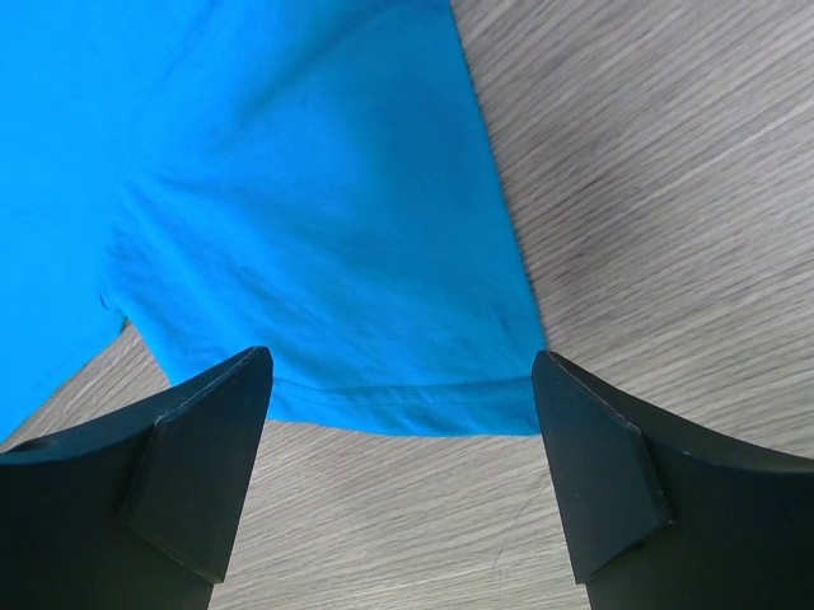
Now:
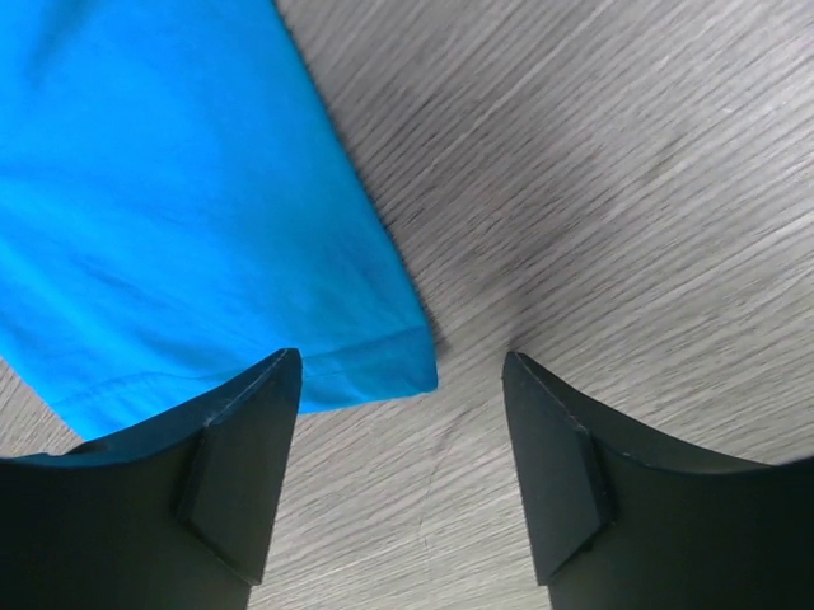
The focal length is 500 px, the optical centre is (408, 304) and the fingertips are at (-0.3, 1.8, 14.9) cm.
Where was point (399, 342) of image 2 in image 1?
[523, 384]
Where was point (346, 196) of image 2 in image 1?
[499, 252]
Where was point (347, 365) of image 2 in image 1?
[469, 398]
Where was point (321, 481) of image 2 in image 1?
[411, 499]
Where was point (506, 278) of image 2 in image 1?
[634, 343]
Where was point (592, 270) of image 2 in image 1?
[717, 346]
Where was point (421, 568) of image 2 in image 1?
[490, 596]
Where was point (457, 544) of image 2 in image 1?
[531, 578]
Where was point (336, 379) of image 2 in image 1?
[455, 409]
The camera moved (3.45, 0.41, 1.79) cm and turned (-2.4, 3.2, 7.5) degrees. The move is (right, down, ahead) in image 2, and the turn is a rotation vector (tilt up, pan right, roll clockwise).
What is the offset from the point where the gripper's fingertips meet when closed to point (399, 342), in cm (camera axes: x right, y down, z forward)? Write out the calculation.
Match in image 1: (523, 384)
Lens distortion: small
Without the rotation = (523, 384) rotated by (2.4, -3.2, -7.5) degrees = (501, 348)
Disparity in x = 501 - 399 = 102 px
Pixels from centre = 501 - 408 = 93 px
Depth = (focal length × move right - pixels from centre × move ahead) / disparity = (500 × 3.45 - 93 × 1.79) / 102 = (1725 - 166.47) / 102 = 1558.53 / 102 = 15.3 cm
Right of the camera = (x - centre x) × depth / focal length = (399 - 408) × 15.3 / 500 = -0.3 cm
Down from the camera = (y - centre y) × depth / focal length = (342 - 304) × 15.3 / 500 = 1.2 cm
From the fingertips = (right, down, depth) - fingertips = (-0.3, 1.2, 15.3) - (-0.3, 1.8, 14.9) = (0.0, -0.6, 0.4) cm
Is that point where the fingertips would close? maybe
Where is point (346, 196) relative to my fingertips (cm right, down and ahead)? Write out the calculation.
Match in image 1: (499, 252)
Lens distortion: small
Without the rotation = (499, 252) rotated by (2.4, -3.2, -7.5) degrees = (462, 222)
Disparity in x = 462 - 346 = 116 px
Pixels from centre = 462 - 408 = 54 px
Depth = (focal length × move right - pixels from centre × move ahead) / disparity = (500 × 3.45 - 54 × 1.79) / 116 = (1725 - 96.66) / 116 = 1628.34 / 116 = 14.0 cm
Right of the camera = (x - centre x) × depth / focal length = (346 - 408) × 14.0 / 500 = -1.7 cm
Down from the camera = (y - centre y) × depth / focal length = (196 - 304) × 14.0 / 500 = -3.0 cm
From the fingertips = (right, down, depth) - fingertips = (-1.7, -3.0, 14.0) - (-0.3, 1.8, 14.9) = (-1.4, -4.8, -0.9) cm
Is that point where the fingertips would close? no
